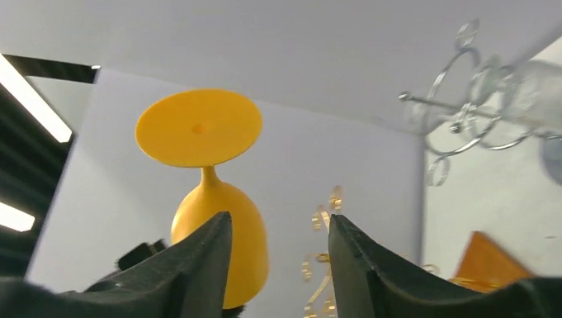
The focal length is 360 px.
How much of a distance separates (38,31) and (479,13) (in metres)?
0.943

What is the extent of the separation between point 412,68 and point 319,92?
239 mm

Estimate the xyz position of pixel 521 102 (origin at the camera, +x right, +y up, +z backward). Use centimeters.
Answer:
(25.5, 6.0, -37.4)

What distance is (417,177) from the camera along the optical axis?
40.36 inches

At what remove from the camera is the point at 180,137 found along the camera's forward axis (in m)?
0.206

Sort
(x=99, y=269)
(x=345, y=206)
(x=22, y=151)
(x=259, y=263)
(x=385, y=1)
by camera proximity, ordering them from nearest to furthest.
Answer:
(x=259, y=263) → (x=385, y=1) → (x=99, y=269) → (x=345, y=206) → (x=22, y=151)

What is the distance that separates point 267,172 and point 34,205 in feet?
8.267

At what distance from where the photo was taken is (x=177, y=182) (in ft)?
2.967

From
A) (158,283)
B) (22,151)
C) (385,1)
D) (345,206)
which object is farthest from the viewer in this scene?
(22,151)

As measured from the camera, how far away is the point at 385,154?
1033 mm

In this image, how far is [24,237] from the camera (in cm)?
261.4

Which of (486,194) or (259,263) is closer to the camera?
(259,263)

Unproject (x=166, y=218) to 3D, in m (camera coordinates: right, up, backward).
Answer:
(-0.279, -0.146, -0.871)

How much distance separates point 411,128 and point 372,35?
0.416 meters

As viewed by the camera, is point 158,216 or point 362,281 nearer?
point 362,281

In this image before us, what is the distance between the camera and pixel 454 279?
74.3 cm

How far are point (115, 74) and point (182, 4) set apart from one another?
0.370 meters

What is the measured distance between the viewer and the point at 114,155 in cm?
90.1

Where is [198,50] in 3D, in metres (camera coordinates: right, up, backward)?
(-0.190, 0.249, -0.839)

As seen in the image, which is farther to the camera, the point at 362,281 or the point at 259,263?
the point at 259,263

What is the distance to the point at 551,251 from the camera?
1.797ft

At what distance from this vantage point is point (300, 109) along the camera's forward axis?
40.65 inches

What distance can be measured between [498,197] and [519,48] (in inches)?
11.71
